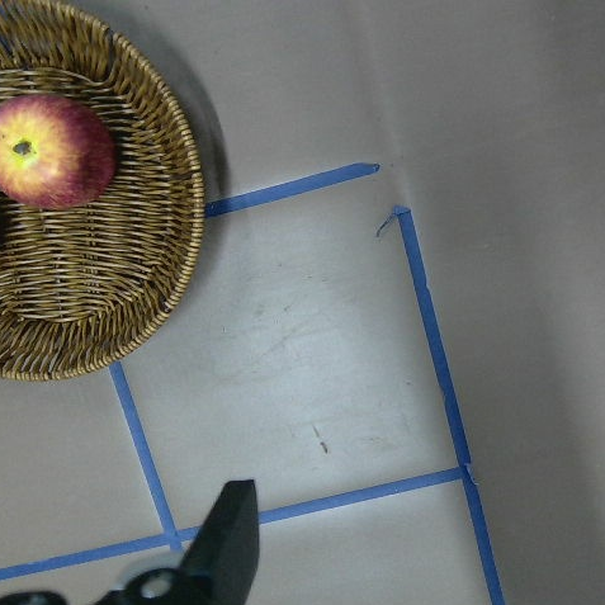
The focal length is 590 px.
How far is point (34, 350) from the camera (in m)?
0.413
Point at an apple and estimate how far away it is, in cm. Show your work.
Location: (50, 149)
Opposite edges: (50, 94), (50, 208)
Size in the image = 208 - 94 = 114 px
Actual size ≈ 6.8 cm
Distance from the camera = focal length * actual size / size in the image = 590 * 6.8 / 114 = 35.2 cm
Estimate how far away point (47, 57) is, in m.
0.396
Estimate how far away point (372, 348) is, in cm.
43.0
